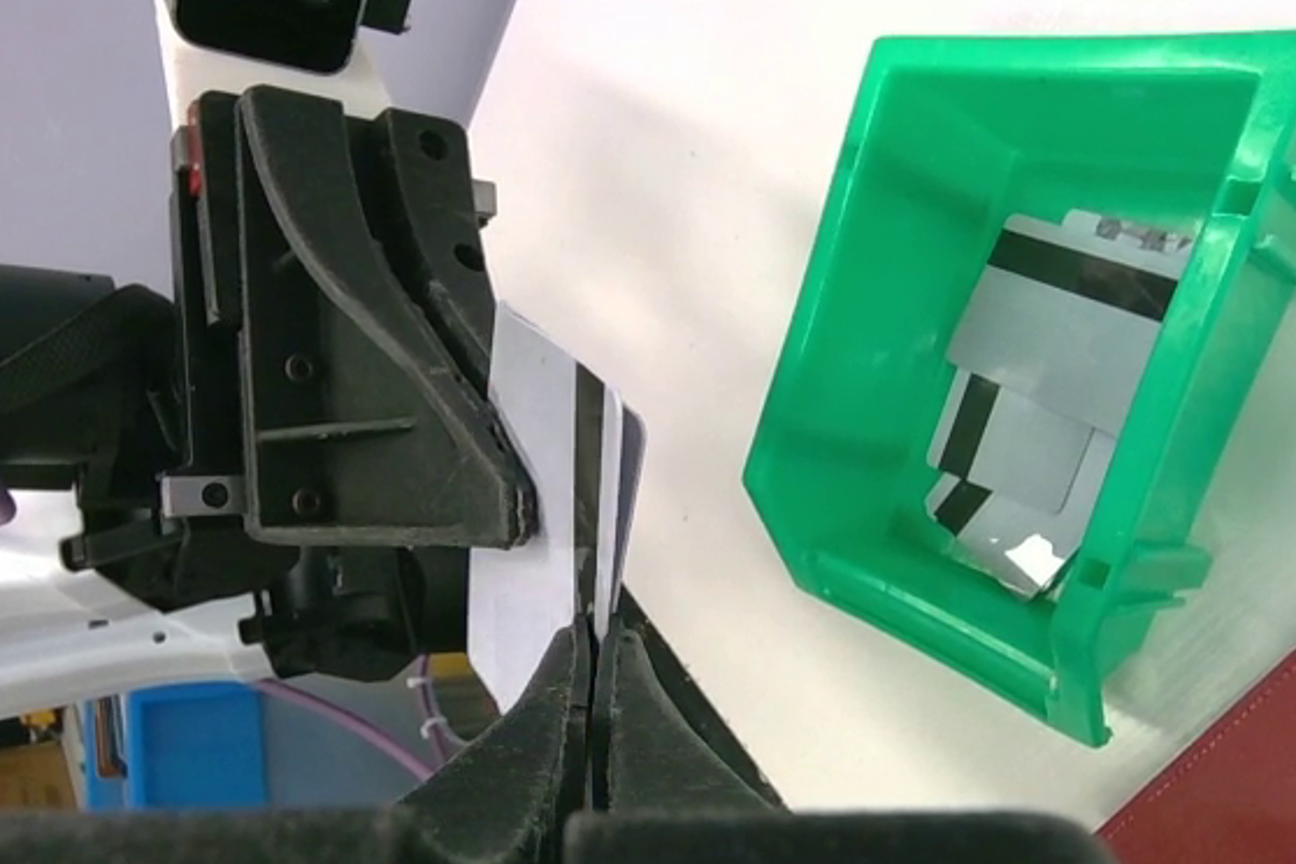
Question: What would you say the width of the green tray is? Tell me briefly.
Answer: The green tray: about 0.129 m.

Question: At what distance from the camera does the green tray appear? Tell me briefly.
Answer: About 0.238 m from the camera.

